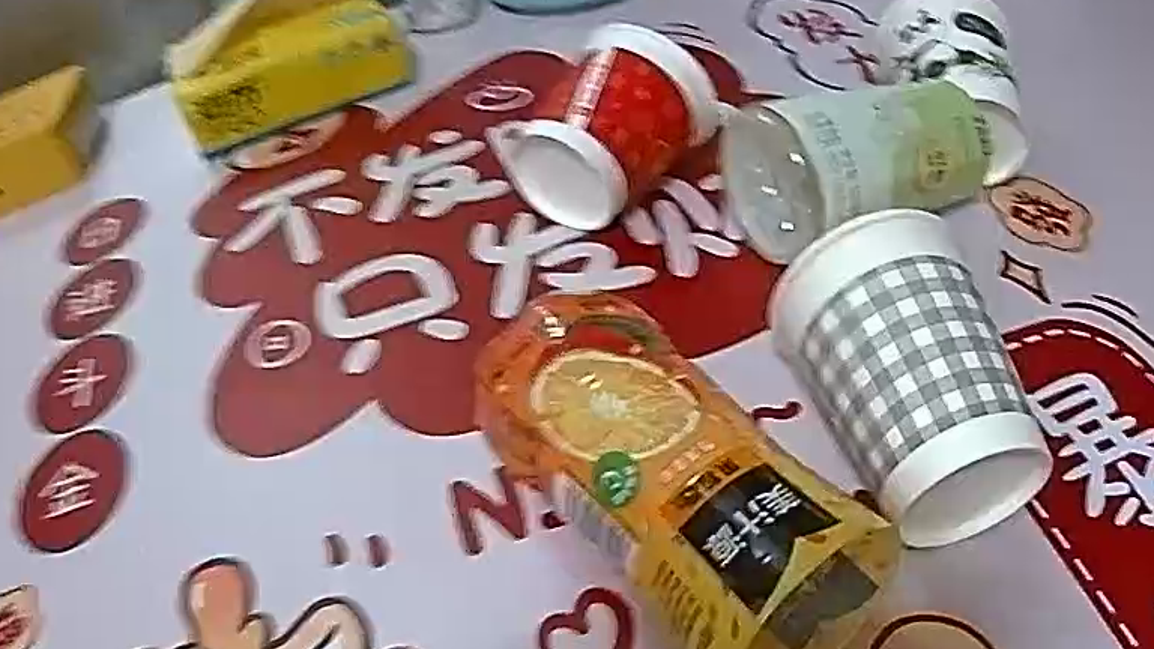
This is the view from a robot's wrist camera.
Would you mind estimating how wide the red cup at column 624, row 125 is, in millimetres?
56 millimetres
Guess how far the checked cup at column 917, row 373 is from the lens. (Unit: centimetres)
24 centimetres
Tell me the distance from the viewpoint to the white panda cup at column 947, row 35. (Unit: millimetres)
359 millimetres
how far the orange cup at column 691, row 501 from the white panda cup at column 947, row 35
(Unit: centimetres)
29 centimetres
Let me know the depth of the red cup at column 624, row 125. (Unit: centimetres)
36 centimetres
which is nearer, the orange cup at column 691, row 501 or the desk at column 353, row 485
the orange cup
